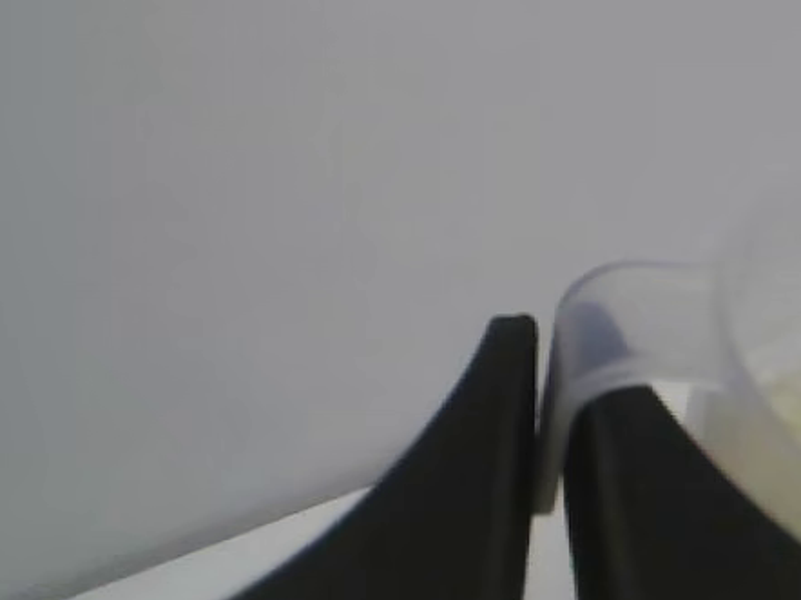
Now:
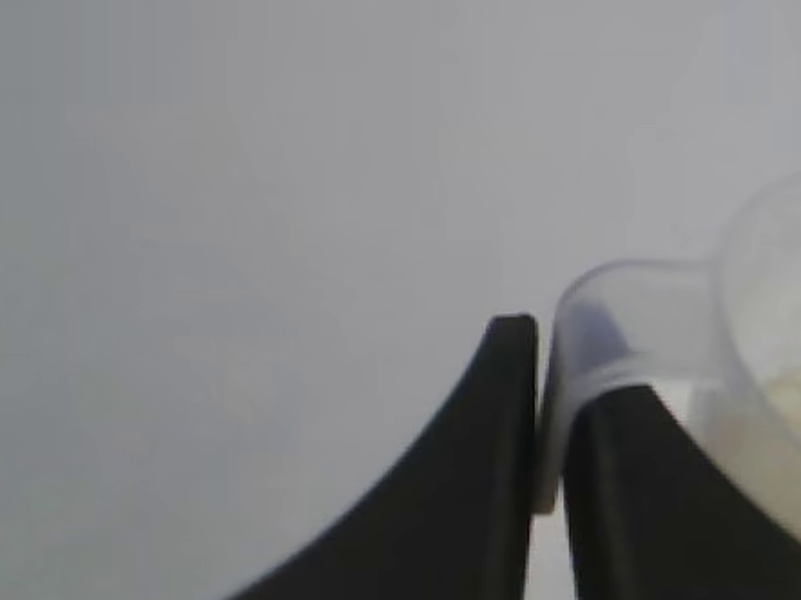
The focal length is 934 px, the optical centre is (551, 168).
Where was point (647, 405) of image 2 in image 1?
on the gripper
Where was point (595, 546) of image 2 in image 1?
on the gripper
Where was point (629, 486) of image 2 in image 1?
on the gripper
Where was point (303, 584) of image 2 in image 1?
on the gripper
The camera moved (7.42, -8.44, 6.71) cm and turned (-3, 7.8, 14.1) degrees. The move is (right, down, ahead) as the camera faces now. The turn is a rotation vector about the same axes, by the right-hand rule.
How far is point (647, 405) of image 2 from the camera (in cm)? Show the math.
Match in image 1: it moves with the camera, so can't triangulate
Estimated depth ≈ 9.5 cm
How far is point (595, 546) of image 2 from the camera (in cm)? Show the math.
Match in image 1: it moves with the camera, so can't triangulate
Estimated depth ≈ 7.5 cm
